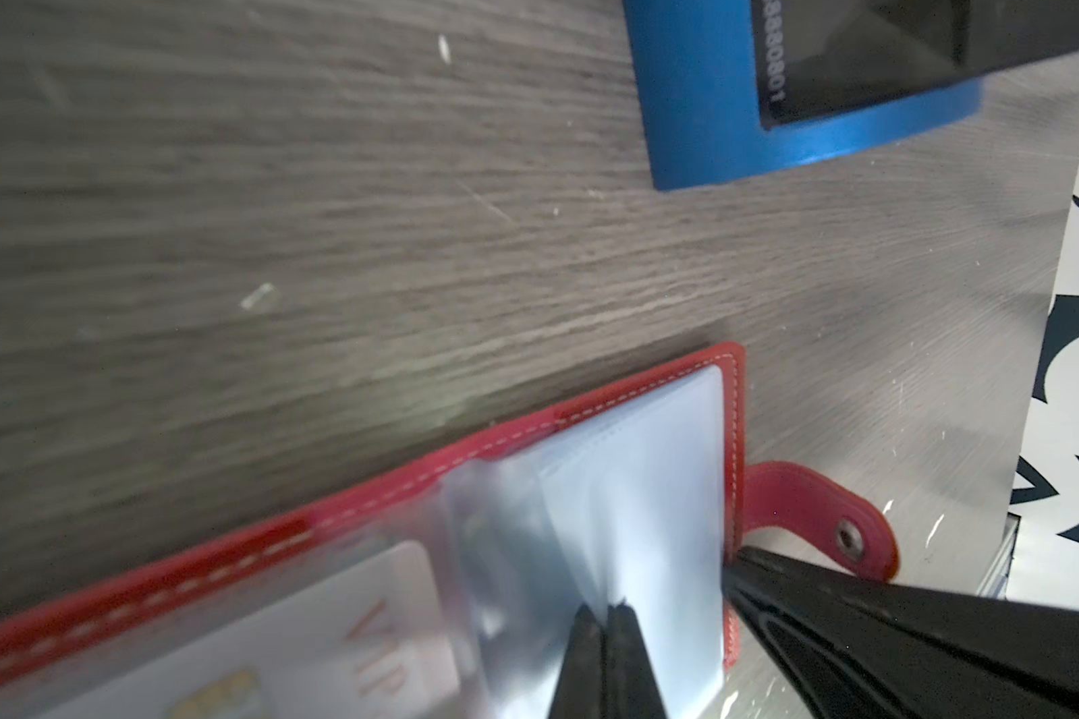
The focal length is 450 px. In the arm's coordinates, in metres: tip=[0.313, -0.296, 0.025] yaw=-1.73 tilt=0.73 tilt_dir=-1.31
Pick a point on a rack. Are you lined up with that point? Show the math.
Rack: at (702, 95)
Where the gripper would land, going straight down: (560, 613)
Error right in the picture ≈ 0.020 m
Error up in the picture ≈ 0.100 m
Picture right, in the arm's axes = (cos(yaw), sin(yaw)) = (cos(-1.73), sin(-1.73)) = (-0.159, -0.987)
Picture up, in the arm's axes = (-sin(yaw), cos(yaw)) = (0.987, -0.159)
Move = error right × picture right + error up × picture up = 0.020 × (-0.159, -0.987) + 0.100 × (0.987, -0.159) = (0.096, -0.036) m
New position = tip + move = (0.313, -0.296) + (0.096, -0.036) = (0.409, -0.332) m
Length of the move = √(0.096² + (-0.036)²) = 0.103 m
Lined up (within 0.02 m)? 0.103 ≥ 0.02, so no
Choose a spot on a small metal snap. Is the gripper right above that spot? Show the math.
Small metal snap: at (849, 537)
Where the gripper would land, going straight down: (560, 613)
Error right in the picture ≈ 0.065 m
Error up in the picture ≈ 0.008 m
Picture right, in the arm's axes = (cos(yaw), sin(yaw)) = (cos(-1.73), sin(-1.73)) = (-0.159, -0.987)
Picture up, in the arm's axes = (-sin(yaw), cos(yaw)) = (0.987, -0.159)
Move = error right × picture right + error up × picture up = 0.065 × (-0.159, -0.987) + 0.008 × (0.987, -0.159) = (-0.002, -0.065) m
New position = tip + move = (0.313, -0.296) + (-0.002, -0.065) = (0.311, -0.361) m
Length of the move = √((-0.002)² + (-0.065)²) = 0.065 m
Lined up (within 0.02 m)? 0.065 ≥ 0.02, so no
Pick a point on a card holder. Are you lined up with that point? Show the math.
Card holder: at (735, 410)
Where the gripper would land, going straight down: (560, 613)
Error right in the picture ≈ 0.055 m
Error up in the picture ≈ 0.036 m
Picture right, in the arm's axes = (cos(yaw), sin(yaw)) = (cos(-1.73), sin(-1.73)) = (-0.159, -0.987)
Picture up, in the arm's axes = (-sin(yaw), cos(yaw)) = (0.987, -0.159)
Move = error right × picture right + error up × picture up = 0.055 × (-0.159, -0.987) + 0.036 × (0.987, -0.159) = (0.027, -0.060) m
New position = tip + move = (0.313, -0.296) + (0.027, -0.060) = (0.340, -0.356) m
Length of the move = √(0.027² + (-0.060)²) = 0.066 m
Lined up (within 0.02 m)? 0.066 ≥ 0.02, so no
